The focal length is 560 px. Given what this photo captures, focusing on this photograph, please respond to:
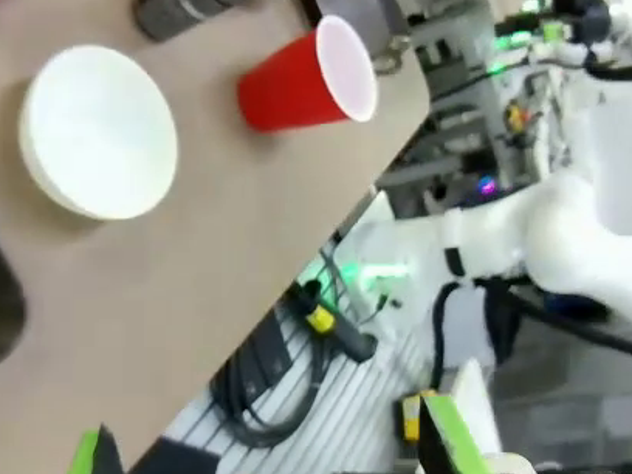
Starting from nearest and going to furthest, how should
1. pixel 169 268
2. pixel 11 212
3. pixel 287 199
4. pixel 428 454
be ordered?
pixel 428 454
pixel 11 212
pixel 169 268
pixel 287 199

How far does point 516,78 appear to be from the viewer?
8.060ft

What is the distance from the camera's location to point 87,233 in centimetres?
36.1

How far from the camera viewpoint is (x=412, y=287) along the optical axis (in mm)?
928

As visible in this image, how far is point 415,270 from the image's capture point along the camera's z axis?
35.86 inches

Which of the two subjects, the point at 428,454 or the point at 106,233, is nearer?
the point at 428,454

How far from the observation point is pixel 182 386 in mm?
418

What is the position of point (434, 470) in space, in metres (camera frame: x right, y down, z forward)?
(0.028, 0.052, 0.118)

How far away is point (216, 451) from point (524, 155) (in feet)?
7.117

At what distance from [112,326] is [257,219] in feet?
0.613

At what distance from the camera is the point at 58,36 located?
350 mm

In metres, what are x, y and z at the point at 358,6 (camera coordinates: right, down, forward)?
(0.066, -0.316, 0.734)

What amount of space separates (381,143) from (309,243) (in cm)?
23.5

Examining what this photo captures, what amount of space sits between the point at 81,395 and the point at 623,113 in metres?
3.075

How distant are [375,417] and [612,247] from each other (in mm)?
525

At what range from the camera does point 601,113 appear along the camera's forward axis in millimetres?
2729

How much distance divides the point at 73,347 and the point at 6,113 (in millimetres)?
160

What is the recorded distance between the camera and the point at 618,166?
2739mm

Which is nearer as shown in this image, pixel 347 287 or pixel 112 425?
pixel 112 425

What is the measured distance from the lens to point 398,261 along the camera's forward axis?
3.027 feet

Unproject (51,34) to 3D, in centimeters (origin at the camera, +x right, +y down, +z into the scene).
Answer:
(-18.3, -14.3, 34.6)

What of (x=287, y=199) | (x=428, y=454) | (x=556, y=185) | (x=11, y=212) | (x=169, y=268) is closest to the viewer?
(x=428, y=454)
